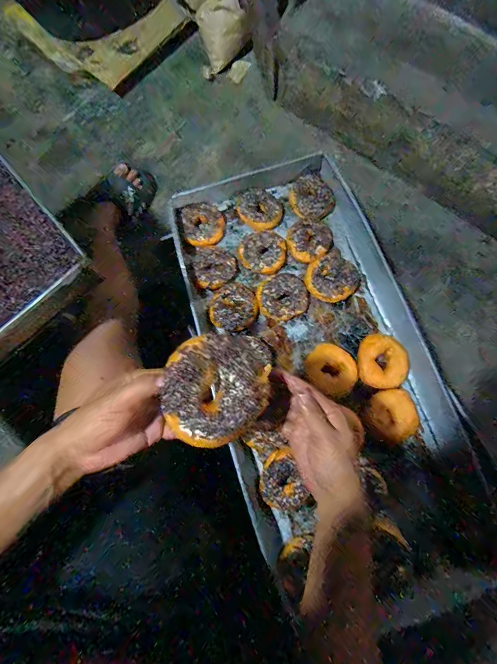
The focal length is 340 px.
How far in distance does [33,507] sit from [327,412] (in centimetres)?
29.1

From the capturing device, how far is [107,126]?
1004 millimetres

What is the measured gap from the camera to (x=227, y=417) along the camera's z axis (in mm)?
324

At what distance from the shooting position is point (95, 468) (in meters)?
0.338

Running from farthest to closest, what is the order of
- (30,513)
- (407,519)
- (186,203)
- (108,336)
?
1. (186,203)
2. (407,519)
3. (108,336)
4. (30,513)

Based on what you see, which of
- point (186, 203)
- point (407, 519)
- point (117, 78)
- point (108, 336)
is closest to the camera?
point (108, 336)

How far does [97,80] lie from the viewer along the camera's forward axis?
0.966 metres

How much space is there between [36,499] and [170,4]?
4.117 feet

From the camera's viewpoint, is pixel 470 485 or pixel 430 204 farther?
pixel 430 204

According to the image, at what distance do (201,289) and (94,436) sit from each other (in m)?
0.410

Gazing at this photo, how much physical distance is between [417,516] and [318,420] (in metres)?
0.374

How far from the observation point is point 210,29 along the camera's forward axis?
964mm

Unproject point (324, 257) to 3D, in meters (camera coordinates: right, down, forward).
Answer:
(0.159, -0.156, 0.699)

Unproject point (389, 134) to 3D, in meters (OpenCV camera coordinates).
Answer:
(0.370, -0.516, 0.860)

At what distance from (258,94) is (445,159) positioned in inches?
21.36

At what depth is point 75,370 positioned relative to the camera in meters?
0.507

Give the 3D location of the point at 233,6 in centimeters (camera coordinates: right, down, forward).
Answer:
(-4.1, -91.3, 92.4)

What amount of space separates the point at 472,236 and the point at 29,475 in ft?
3.123

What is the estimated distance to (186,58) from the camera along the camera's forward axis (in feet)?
3.301

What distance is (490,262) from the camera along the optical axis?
78.0cm

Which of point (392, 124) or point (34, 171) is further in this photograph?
point (34, 171)

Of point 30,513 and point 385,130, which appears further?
point 385,130

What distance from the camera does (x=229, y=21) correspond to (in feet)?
3.123
